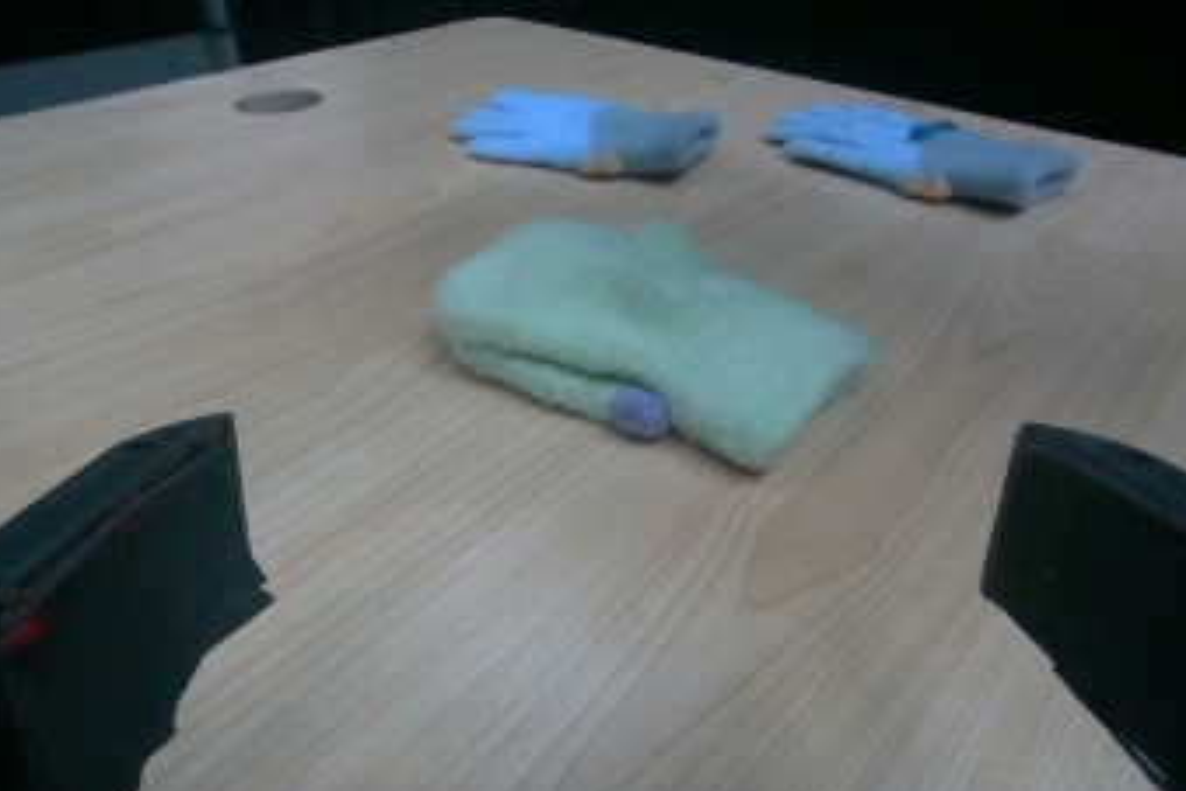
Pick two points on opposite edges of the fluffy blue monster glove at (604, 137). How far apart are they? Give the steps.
Physical size ≈ 12.8 cm
Opposite edges: (457, 121), (711, 150)
Apparent size = √((711 − 457)² + (150 − 121)²) = 256 px
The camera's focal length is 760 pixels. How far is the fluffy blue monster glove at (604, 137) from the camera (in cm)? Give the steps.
Depth = focal length × physical size / apparent size = 760 × 12.8 / 256 = 38.0 cm
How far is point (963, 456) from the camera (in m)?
0.19
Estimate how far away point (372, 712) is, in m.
0.14
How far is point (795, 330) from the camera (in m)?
0.20
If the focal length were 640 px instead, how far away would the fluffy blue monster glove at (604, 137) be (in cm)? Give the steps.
Depth = focal length × physical size / apparent size = 640 × 12.8 / 256 = 32.0 cm
